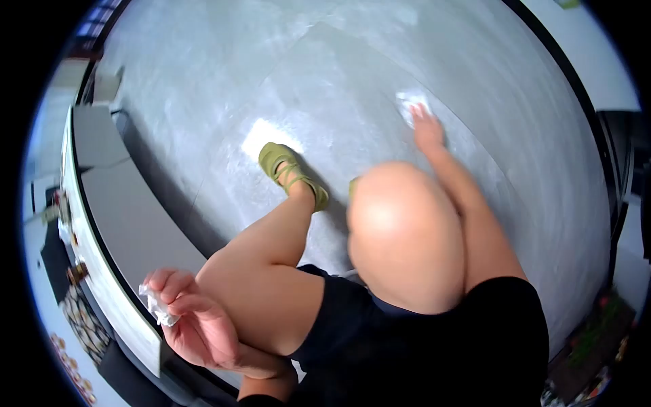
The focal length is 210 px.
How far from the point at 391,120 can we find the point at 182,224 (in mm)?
863

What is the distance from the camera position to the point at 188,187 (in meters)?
0.640

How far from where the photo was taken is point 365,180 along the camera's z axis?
198 millimetres

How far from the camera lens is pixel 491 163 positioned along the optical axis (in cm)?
53.2

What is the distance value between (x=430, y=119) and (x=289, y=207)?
1.389 ft

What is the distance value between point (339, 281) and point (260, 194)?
0.413 m

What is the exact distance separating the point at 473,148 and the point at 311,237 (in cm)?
58.8

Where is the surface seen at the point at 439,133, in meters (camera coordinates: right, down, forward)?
(0.242, -0.190, 0.441)

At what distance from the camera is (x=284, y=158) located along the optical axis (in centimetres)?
53.5

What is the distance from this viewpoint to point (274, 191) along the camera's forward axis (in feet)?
2.024

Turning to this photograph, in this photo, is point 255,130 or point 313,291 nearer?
point 313,291

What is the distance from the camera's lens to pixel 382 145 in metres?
0.555

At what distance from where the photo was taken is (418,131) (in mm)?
468

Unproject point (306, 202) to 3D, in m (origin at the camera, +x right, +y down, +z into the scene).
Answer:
(-0.079, -0.019, 0.483)

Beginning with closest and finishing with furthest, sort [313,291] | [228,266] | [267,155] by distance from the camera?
[228,266], [313,291], [267,155]

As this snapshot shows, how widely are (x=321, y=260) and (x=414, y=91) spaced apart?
600mm

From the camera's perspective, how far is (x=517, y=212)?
1.816 ft

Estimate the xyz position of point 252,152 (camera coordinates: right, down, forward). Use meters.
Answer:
(-0.275, -0.185, 0.593)

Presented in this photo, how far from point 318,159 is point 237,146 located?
0.912 feet

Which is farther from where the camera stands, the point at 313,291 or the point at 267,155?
the point at 267,155

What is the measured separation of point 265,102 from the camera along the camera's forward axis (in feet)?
1.813

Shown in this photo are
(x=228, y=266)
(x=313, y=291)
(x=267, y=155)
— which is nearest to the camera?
(x=228, y=266)
